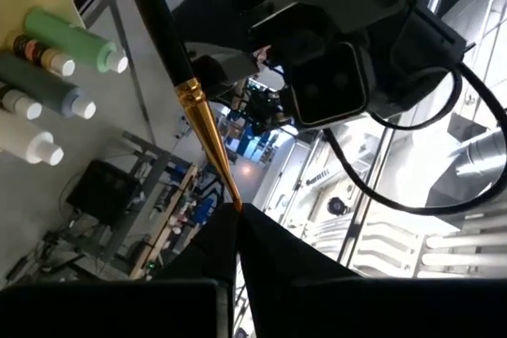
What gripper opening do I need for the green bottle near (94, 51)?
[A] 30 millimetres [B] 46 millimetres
B
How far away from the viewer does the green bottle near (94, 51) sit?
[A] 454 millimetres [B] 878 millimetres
A
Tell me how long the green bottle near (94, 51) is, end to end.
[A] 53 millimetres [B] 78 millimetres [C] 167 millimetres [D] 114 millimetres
C
